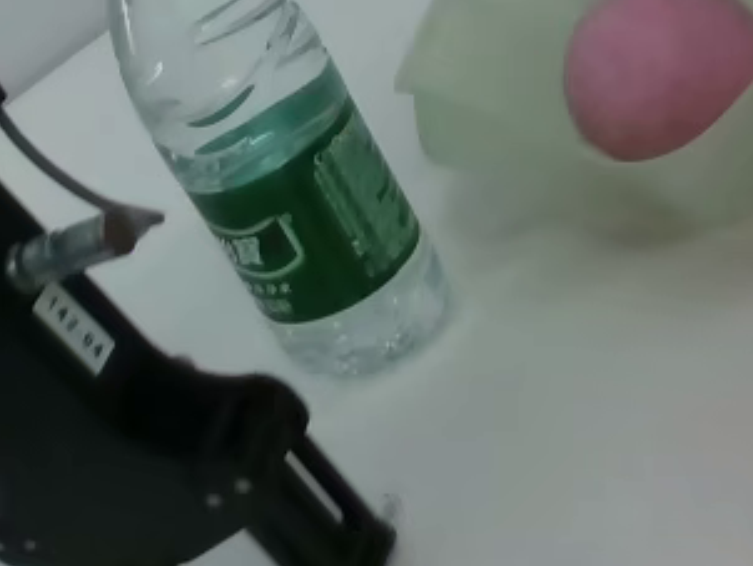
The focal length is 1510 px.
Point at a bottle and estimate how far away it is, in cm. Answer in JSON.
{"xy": [235, 86], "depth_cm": 43.5}
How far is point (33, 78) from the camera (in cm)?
90.9
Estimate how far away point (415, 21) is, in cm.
70.5
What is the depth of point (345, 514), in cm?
36.7
